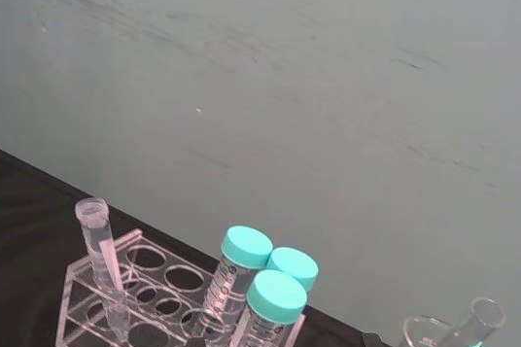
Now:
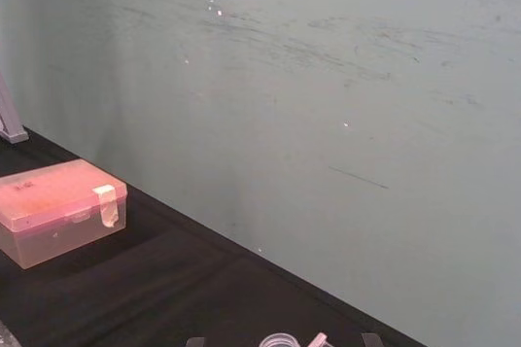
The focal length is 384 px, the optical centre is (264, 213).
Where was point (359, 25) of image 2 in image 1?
[210, 24]
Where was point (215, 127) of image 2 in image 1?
[72, 100]
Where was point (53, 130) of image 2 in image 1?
out of view
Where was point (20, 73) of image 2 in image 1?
out of view
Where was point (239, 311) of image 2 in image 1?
[78, 239]
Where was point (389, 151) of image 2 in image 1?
[232, 135]
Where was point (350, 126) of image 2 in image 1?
[201, 111]
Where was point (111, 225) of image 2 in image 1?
out of view
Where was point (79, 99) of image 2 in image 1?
out of view
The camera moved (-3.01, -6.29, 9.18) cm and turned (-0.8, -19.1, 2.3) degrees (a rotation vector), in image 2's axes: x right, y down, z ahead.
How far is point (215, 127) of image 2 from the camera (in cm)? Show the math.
In image 1: (72, 100)
Lens distortion: small
Without the rotation = (72, 100) rotated by (0.8, 19.1, -2.3) degrees = (209, 110)
Parallax in y = 110 - 127 = -17 px
Pixels from centre = 110 - 213 = -103 px
Depth = (focal length * move down - pixels from centre * move ahead) / parallax = (384 * (-6.29) - (-103) * 9.18) / (-17) = (-2415.36 - (-945.54)) / (-17) = -1469.82 / (-17) = 86.5 cm
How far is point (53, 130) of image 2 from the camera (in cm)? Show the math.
In image 1: out of view, so can't triangulate
Estimated depth: about 127.9 cm
